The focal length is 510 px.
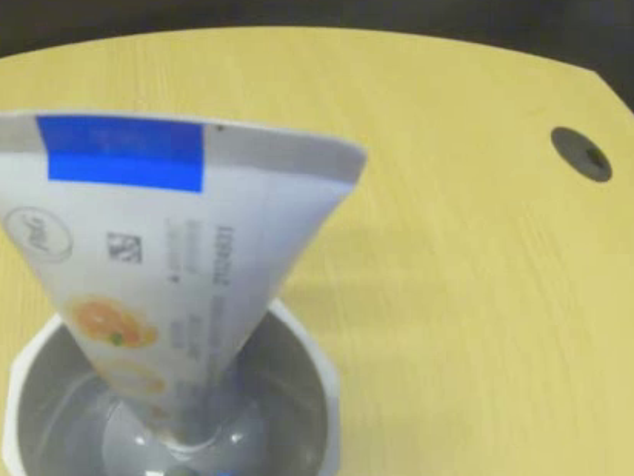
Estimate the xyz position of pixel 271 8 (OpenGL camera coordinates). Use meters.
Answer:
(-0.019, 0.221, -0.382)

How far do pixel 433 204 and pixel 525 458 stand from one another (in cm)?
15.9

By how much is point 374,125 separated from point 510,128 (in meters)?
0.115

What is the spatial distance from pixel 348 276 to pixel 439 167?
0.375ft

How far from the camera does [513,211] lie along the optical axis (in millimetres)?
296

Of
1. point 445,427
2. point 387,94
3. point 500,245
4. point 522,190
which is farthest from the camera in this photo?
point 387,94

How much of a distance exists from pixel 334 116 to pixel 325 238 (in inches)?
4.29

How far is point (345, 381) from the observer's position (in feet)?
0.695

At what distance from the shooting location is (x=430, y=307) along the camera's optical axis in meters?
0.242

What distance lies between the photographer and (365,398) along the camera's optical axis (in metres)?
0.208

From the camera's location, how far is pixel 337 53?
0.371m

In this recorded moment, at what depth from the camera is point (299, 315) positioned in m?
0.227

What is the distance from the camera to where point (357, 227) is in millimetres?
264

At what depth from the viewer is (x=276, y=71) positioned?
1.121 ft

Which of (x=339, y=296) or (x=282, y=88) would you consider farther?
(x=282, y=88)

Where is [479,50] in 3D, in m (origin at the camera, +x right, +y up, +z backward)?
(0.167, 0.204, -0.424)

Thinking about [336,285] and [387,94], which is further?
[387,94]

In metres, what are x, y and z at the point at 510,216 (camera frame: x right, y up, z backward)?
(0.121, 0.021, -0.293)

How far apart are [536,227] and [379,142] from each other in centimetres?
11.2

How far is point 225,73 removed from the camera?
0.333 meters

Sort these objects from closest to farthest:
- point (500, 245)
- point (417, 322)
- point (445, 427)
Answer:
point (445, 427), point (417, 322), point (500, 245)

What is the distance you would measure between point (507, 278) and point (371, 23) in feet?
0.929
